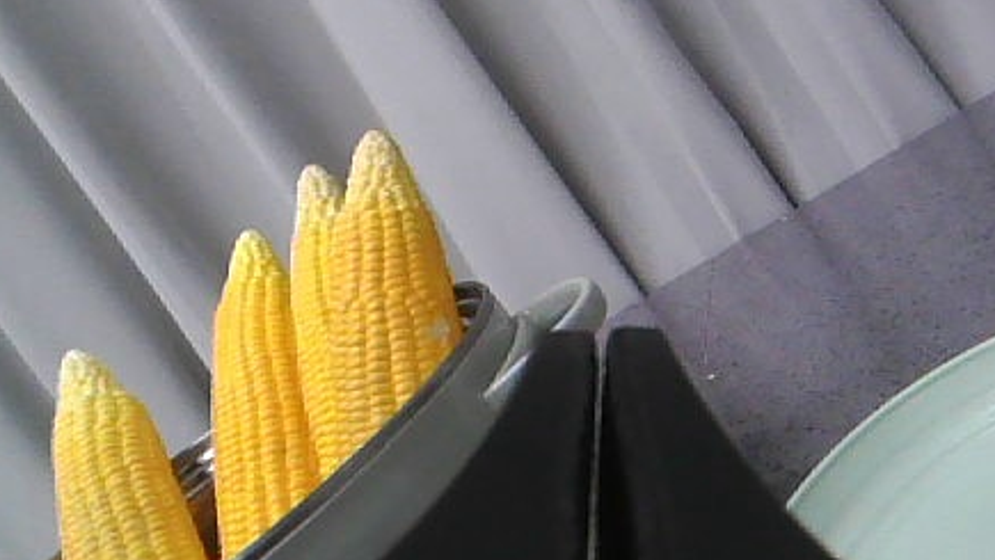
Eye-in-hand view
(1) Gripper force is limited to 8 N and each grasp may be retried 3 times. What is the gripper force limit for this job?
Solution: 8 N
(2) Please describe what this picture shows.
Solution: Several yellow ears of corn stand in a grey pot beside a pale green dish on a purplish-grey surface, with a dark gripper in front and grey folded fabric behind.
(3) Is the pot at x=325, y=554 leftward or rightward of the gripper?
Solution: Left
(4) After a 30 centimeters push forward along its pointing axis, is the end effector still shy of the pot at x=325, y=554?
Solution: No
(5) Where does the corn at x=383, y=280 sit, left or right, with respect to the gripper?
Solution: Left
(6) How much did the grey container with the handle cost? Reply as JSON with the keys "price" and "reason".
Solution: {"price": null, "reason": "The photo does not show what it cost, so I can't tell."}
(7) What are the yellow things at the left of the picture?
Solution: They are ears of corn.
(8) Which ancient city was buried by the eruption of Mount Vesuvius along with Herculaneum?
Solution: Pompeii
